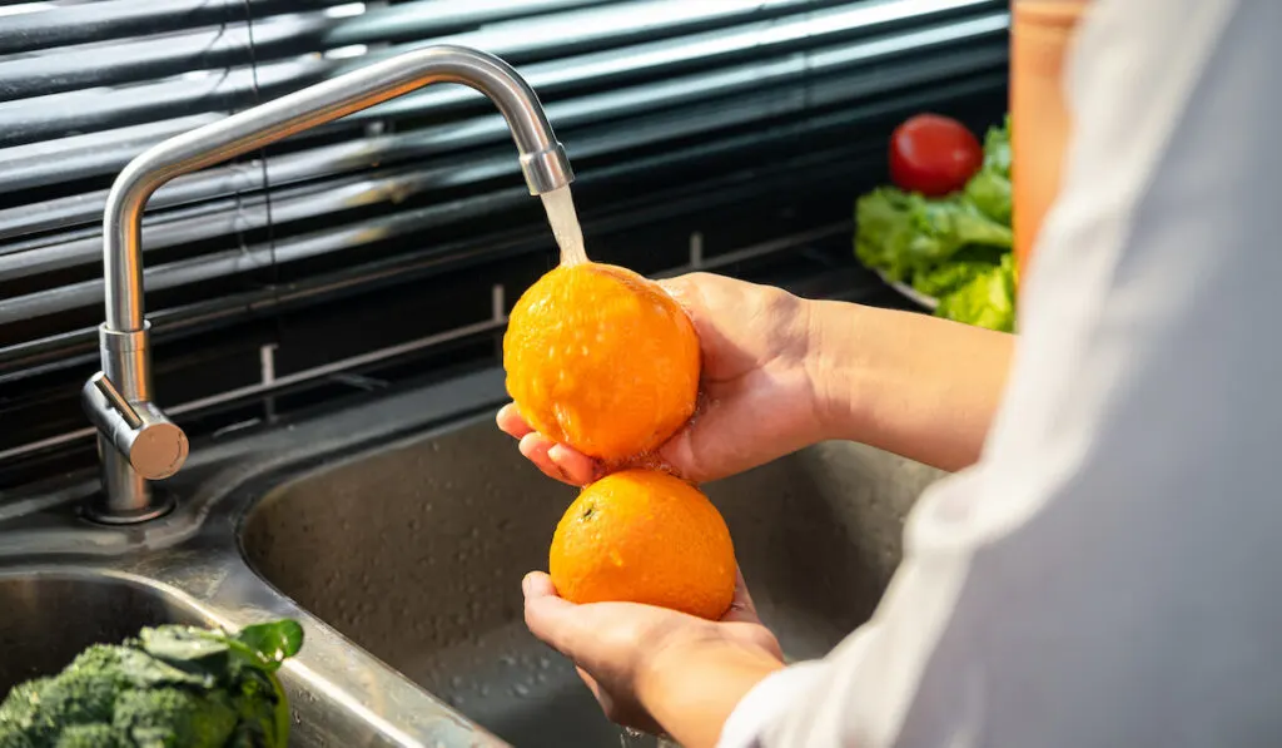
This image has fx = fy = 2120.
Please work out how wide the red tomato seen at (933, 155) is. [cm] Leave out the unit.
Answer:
6
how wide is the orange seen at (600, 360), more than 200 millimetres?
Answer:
no
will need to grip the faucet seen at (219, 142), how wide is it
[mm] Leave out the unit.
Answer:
235
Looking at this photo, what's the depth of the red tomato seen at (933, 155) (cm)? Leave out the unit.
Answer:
138
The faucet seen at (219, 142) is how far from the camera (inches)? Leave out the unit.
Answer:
37
